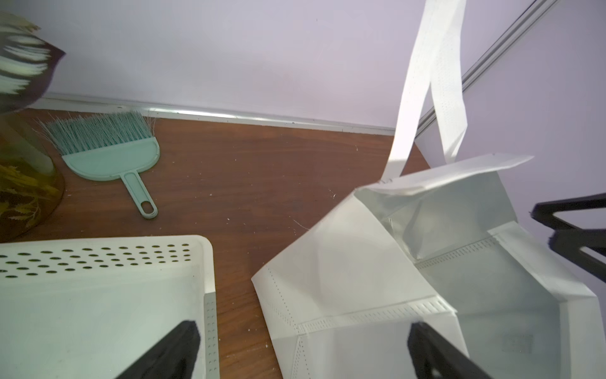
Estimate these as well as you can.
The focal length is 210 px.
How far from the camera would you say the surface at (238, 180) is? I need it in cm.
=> The camera sees the surface at (238, 180) at a depth of 41.1 centimeters.
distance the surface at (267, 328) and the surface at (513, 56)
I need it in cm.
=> The surface at (267, 328) and the surface at (513, 56) sit about 83.1 centimeters from each other.
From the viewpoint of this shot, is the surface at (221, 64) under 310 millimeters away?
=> No
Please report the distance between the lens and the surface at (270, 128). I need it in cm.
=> From where the picture was taken, the surface at (270, 128) is about 51.5 centimeters away.
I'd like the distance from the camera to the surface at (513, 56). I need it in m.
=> In camera coordinates, the surface at (513, 56) has a depth of 0.550 meters.
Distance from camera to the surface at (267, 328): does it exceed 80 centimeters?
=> No
